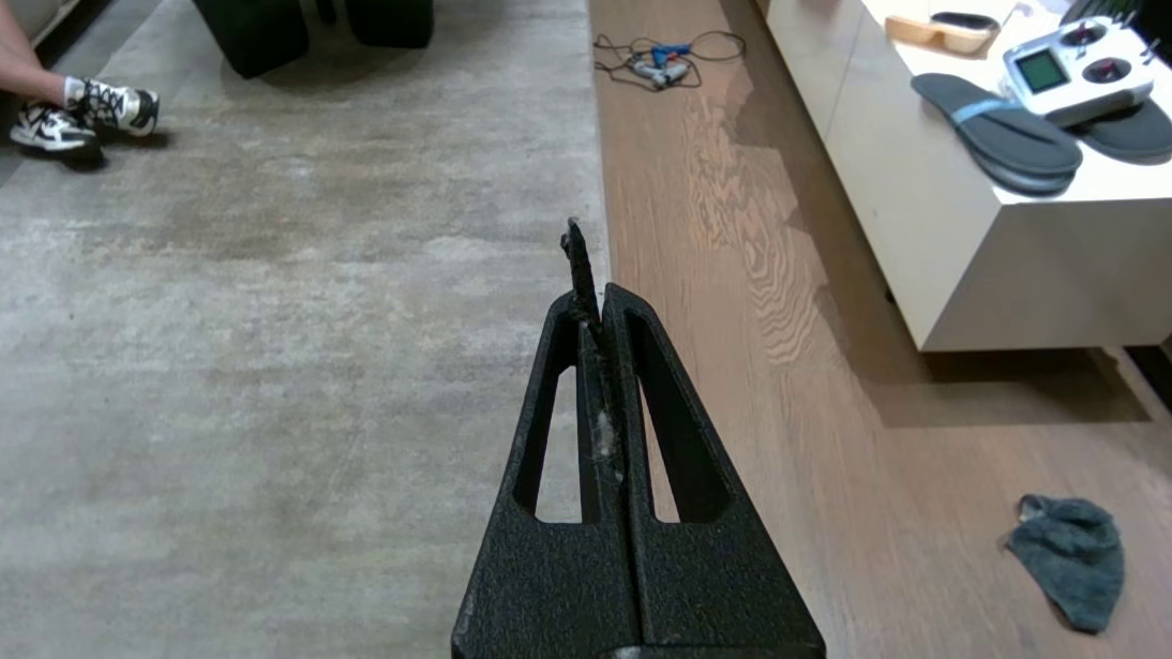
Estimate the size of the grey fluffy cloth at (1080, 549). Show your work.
Actual size ≈ 13.0 cm
Endpoints: (1038, 583), (1114, 523)
Size in pixels = √((1114 − 1038)² + (583 − 523)²) = 97 px
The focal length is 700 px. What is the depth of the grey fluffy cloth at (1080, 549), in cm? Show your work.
Distance from the camera = focal length × actual size / size in pixels = 700 × 13.0 / 97 = 93.8 cm
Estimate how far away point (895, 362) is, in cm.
121.8
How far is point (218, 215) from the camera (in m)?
1.546
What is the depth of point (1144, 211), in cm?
89.5
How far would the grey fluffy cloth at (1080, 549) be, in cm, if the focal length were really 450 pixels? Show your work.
Distance from the camera = focal length × actual size / size in pixels = 450 × 13.0 / 97 = 60.3 cm
